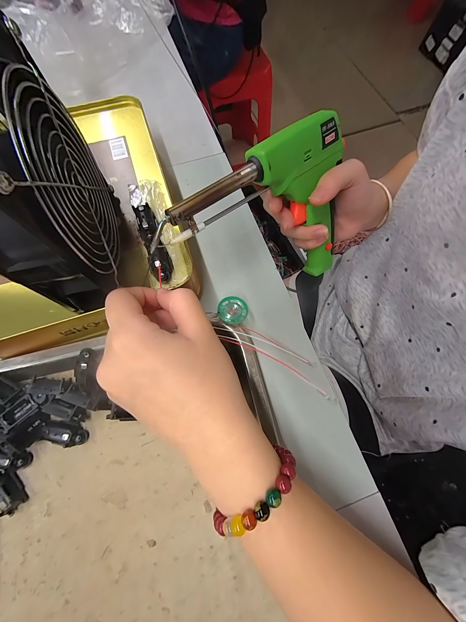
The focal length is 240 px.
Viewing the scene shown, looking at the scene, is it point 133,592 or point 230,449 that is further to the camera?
point 133,592

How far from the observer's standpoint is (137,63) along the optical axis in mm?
371

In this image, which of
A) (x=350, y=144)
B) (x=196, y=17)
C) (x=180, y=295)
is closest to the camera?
(x=180, y=295)

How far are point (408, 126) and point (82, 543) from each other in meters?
1.96

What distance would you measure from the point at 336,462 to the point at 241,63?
3.604ft

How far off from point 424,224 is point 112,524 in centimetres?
37.4

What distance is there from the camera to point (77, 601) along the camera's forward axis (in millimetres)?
177

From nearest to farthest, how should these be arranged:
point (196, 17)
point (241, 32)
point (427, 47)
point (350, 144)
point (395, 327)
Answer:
point (395, 327) → point (196, 17) → point (241, 32) → point (350, 144) → point (427, 47)

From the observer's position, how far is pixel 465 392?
198 millimetres

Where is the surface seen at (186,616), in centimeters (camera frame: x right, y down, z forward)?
(-3.3, 21.9, 17.5)

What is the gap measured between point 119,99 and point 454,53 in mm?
2164

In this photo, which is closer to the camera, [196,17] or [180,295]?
[180,295]

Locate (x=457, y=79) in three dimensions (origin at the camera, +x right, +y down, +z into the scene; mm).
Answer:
(208, -214, 225)

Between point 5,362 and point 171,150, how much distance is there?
296 mm

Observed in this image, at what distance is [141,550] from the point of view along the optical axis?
7.34 inches

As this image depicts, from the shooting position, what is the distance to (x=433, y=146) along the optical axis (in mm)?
225

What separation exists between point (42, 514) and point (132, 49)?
577 millimetres

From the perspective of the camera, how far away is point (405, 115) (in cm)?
140.0

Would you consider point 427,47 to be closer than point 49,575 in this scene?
No

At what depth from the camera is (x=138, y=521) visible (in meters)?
0.19

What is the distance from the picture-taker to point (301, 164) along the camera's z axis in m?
0.20

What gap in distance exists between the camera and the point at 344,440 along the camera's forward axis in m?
0.22

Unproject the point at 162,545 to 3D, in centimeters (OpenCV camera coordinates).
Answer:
(-5.4, 18.0, 18.7)
